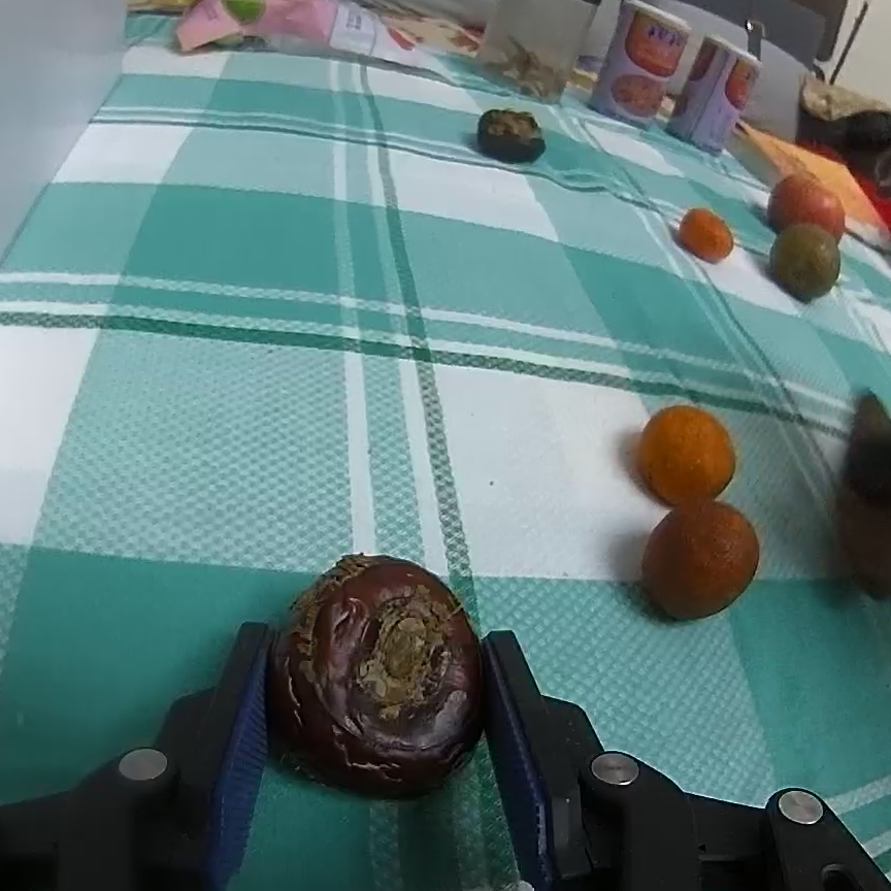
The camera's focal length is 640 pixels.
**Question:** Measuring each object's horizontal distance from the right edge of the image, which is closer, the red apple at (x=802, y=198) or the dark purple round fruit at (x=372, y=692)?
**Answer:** the red apple

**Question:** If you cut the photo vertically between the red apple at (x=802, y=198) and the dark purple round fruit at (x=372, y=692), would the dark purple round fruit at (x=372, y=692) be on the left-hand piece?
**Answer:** yes

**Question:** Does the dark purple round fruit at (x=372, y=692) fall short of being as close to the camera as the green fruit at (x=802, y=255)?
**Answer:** no

